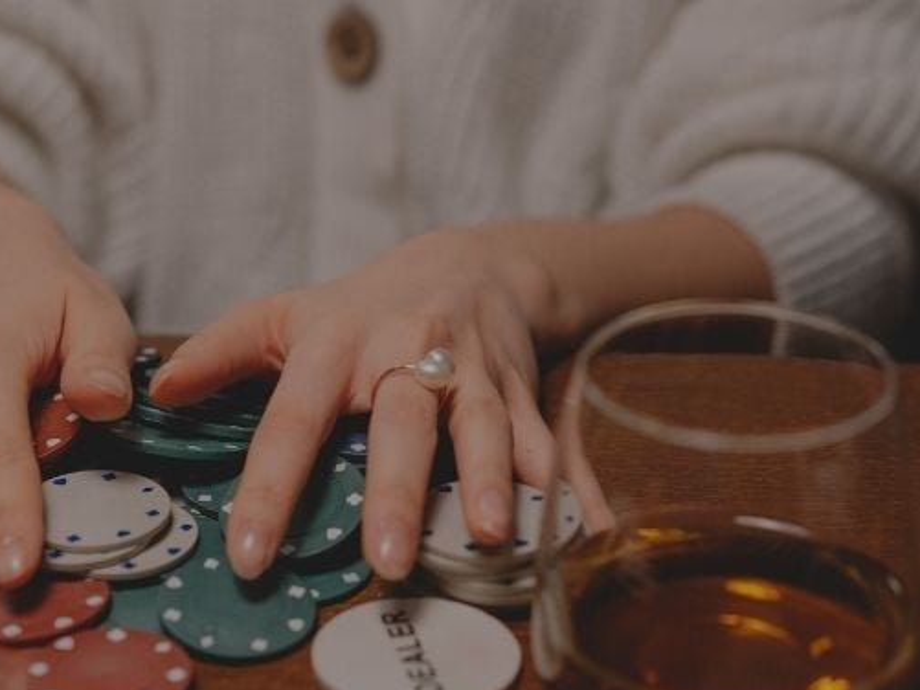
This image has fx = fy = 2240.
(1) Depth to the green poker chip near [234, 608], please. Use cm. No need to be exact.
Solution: around 55 cm
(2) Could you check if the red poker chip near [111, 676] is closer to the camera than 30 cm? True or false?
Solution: false
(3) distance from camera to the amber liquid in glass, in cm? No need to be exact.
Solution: around 48 cm
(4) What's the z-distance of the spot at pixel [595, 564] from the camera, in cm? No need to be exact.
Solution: around 49 cm
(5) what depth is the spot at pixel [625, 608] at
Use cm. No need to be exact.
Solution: around 49 cm
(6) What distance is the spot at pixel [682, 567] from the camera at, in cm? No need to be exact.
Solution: around 49 cm
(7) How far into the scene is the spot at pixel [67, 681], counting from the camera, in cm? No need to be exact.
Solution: around 52 cm
